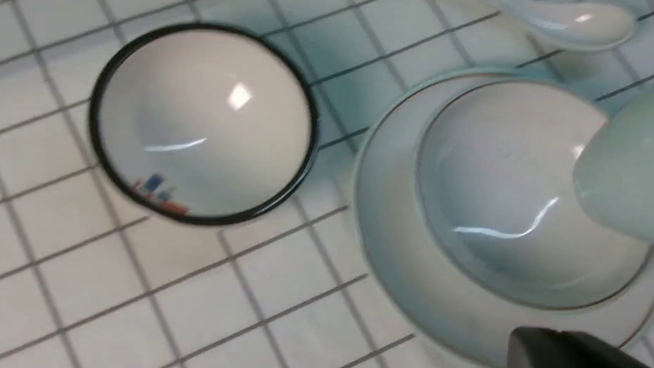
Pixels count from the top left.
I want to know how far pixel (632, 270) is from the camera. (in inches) About 12.7 in
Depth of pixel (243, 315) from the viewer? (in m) About 0.330 m
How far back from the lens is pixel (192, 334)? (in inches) About 12.8 in
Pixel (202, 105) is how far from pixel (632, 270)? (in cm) About 23.7 cm
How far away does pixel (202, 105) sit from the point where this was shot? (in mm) About 339 mm
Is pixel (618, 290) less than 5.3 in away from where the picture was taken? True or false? False
